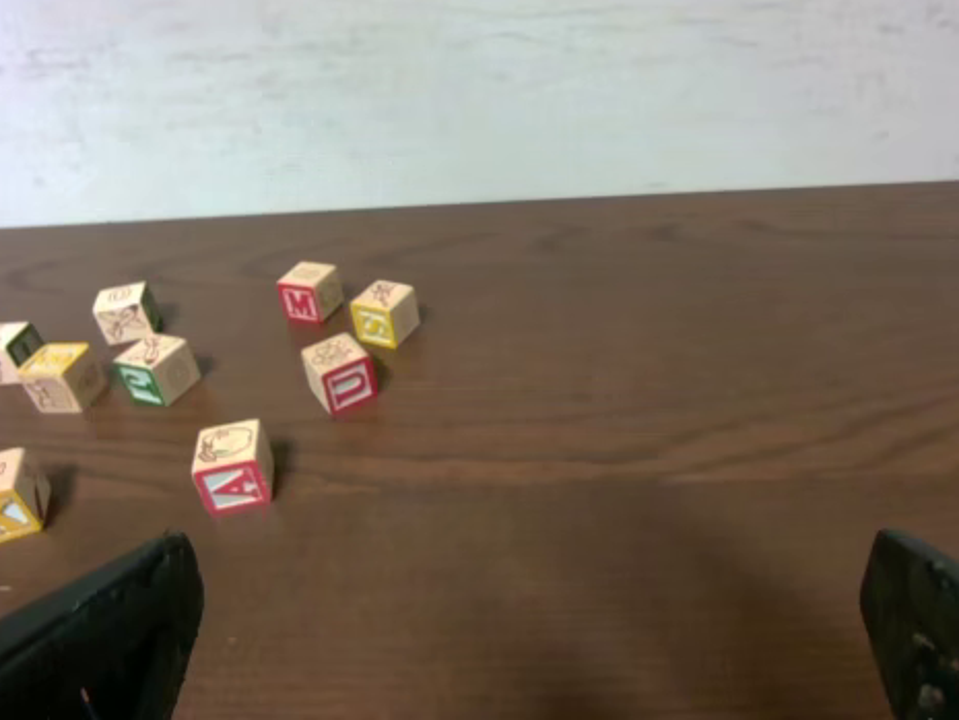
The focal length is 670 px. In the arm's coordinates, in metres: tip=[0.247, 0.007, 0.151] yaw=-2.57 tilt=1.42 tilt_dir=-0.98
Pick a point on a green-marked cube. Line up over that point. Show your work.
Green-marked cube: at (155, 366)
Spot straight below the gripper: below the image
Error right in the image ~ -0.222 m
Error up in the image ~ 0.249 m
Image right, in the arm's axes = (cos(yaw), sin(yaw)) = (cos(-2.57), sin(-2.57)) = (-0.841, -0.541)
Image up, in the arm's axes = (-sin(yaw), cos(yaw)) = (0.541, -0.841)
Move = error right * image right + error up * image up = -0.222 * (-0.841, -0.541) + 0.249 * (0.541, -0.841) = (0.321, -0.089) m
New position = tip + move = (0.247, 0.007) + (0.321, -0.089) = (0.568, -0.082) m
Distance to move = sqrt(0.321**2 + (-0.089)**2) = 0.333 m
Lined up already (within 0.02 m)? 0.333 >= 0.02, so no
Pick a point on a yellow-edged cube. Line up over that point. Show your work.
Yellow-edged cube: at (384, 314)
Spot straight below the gripper: below the image
Error right in the image ~ -0.098 m
Error up in the image ~ 0.296 m
Image right, in the arm's axes = (cos(yaw), sin(yaw)) = (cos(-2.57), sin(-2.57)) = (-0.841, -0.541)
Image up, in the arm's axes = (-sin(yaw), cos(yaw)) = (0.541, -0.841)
Move = error right * image right + error up * image up = -0.098 * (-0.841, -0.541) + 0.296 * (0.541, -0.841) = (0.243, -0.196) m
New position = tip + move = (0.247, 0.007) + (0.243, -0.196) = (0.490, -0.189) m
Distance to move = sqrt(0.243**2 + (-0.196)**2) = 0.312 m
Lined up already (within 0.02 m)? 0.312 >= 0.02, so no
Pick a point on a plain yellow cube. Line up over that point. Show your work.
Plain yellow cube: at (60, 376)
Spot straight below the gripper: below the image
Error right in the image ~ -0.275 m
Error up in the image ~ 0.243 m
Image right, in the arm's axes = (cos(yaw), sin(yaw)) = (cos(-2.57), sin(-2.57)) = (-0.841, -0.541)
Image up, in the arm's axes = (-sin(yaw), cos(yaw)) = (0.541, -0.841)
Move = error right * image right + error up * image up = -0.275 * (-0.841, -0.541) + 0.243 * (0.541, -0.841) = (0.363, -0.056) m
New position = tip + move = (0.247, 0.007) + (0.363, -0.056) = (0.610, -0.049) m
Distance to move = sqrt(0.363**2 + (-0.056)**2) = 0.367 m
Lined up already (within 0.02 m)? 0.367 >= 0.02, so no
